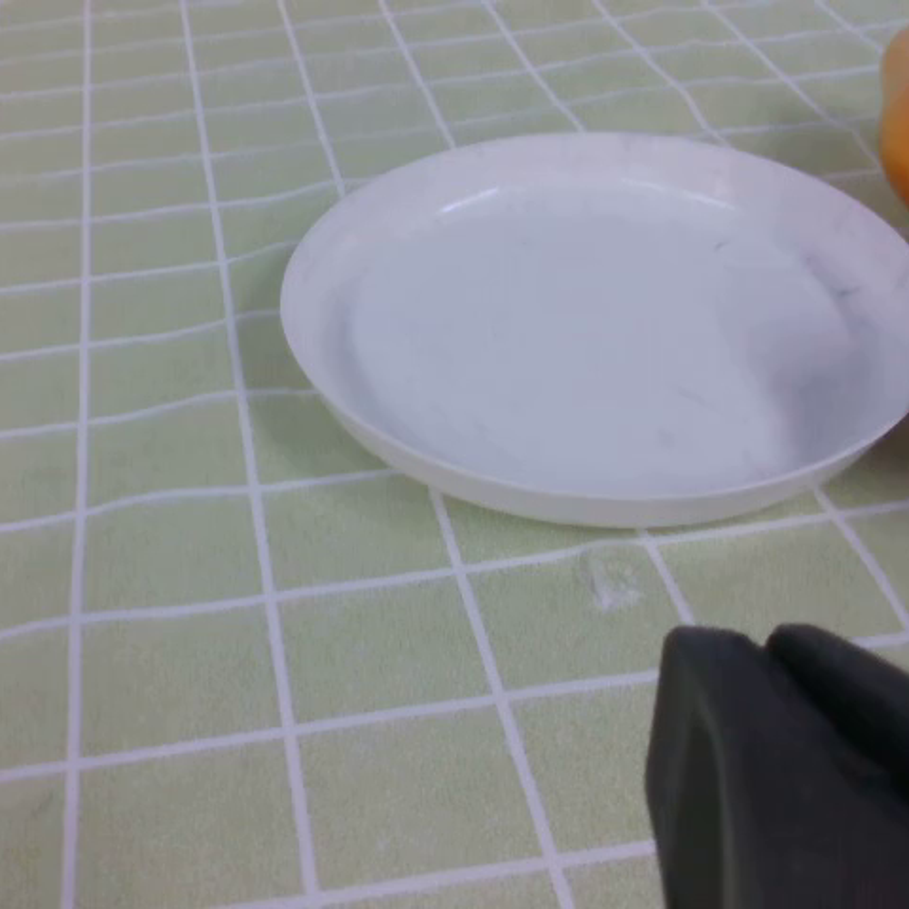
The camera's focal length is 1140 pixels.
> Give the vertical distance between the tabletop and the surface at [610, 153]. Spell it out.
Eighteen millimetres.
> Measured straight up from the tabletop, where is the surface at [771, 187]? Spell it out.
Seventeen millimetres.
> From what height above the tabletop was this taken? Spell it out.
Two hundred thirteen millimetres.
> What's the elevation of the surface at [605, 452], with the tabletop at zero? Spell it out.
Zero millimetres.
